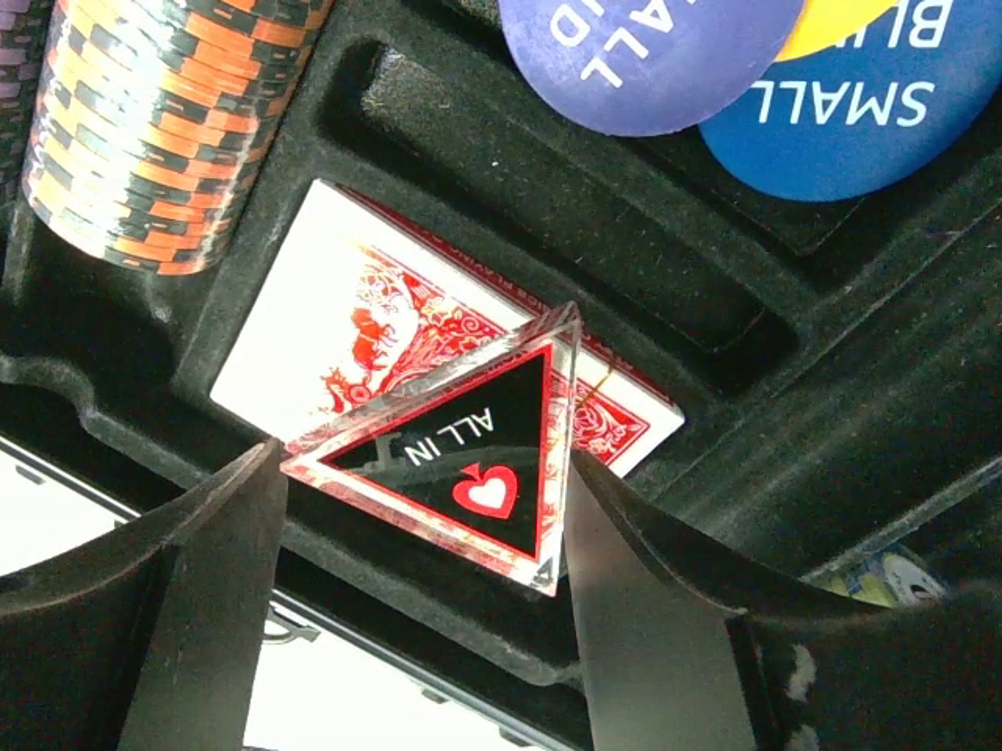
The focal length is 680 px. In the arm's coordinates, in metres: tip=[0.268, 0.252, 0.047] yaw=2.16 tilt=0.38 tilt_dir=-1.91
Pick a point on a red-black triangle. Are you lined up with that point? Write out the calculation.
Red-black triangle: at (459, 449)
Where the gripper would land: (424, 457)
Gap right in the picture ≈ 0.009 m
Gap up in the picture ≈ 0.007 m
Picture right, in the arm's axes = (cos(yaw), sin(yaw)) = (cos(2.16), sin(2.16)) = (-0.556, 0.831)
Picture up, in the arm's axes = (-sin(yaw), cos(yaw)) = (-0.831, -0.556)
Move = gap right × picture right + gap up × picture up = 0.009 × (-0.556, 0.831) + 0.007 × (-0.831, -0.556) = (-0.011, 0.004) m
Target = tip + move = (0.268, 0.252) + (-0.011, 0.004) = (0.257, 0.256) m
Length of the move = √((-0.011)² + 0.004²) = 0.012 m
Lined up (within 0.02 m)? 0.012 < 0.02, so yes
